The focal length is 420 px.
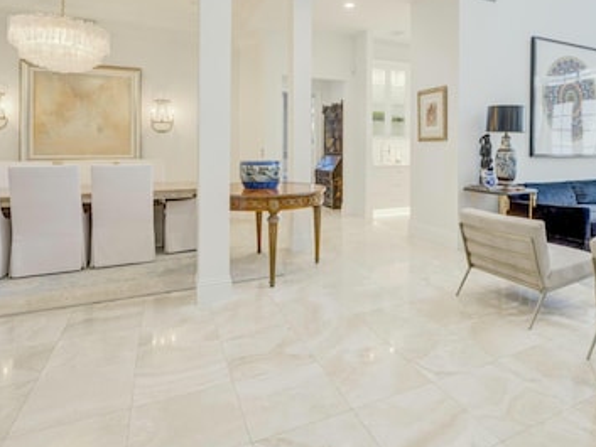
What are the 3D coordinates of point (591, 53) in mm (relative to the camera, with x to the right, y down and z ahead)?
(4124, -2382, 5040)

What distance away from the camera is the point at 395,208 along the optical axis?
7.17m

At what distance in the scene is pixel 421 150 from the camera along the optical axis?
5.04 metres

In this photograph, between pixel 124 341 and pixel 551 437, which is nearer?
pixel 551 437

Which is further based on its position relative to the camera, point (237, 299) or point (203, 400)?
point (237, 299)

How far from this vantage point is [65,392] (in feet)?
7.42

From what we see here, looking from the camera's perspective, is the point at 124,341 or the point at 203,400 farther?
the point at 124,341

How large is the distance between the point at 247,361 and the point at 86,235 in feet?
8.19

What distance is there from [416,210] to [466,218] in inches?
86.3

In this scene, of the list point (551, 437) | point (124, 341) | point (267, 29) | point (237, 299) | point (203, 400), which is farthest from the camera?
point (267, 29)

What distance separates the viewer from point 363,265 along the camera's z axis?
161 inches

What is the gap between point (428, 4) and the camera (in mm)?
4633

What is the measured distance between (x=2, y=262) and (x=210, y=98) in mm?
2271

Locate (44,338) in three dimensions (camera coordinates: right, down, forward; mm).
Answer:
(-1468, 654, 2890)

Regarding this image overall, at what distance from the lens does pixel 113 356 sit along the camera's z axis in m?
2.58

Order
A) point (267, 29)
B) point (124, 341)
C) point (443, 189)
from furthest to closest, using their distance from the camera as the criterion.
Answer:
point (267, 29) > point (443, 189) > point (124, 341)

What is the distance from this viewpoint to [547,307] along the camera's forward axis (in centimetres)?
285

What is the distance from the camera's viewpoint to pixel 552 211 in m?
4.18

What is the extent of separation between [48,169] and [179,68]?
3.81m

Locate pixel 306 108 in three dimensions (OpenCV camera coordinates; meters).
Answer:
(0.12, -1.20, 4.24)

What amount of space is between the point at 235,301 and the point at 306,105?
2078mm

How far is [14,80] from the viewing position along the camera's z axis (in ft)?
20.7

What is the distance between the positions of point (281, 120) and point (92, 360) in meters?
4.75
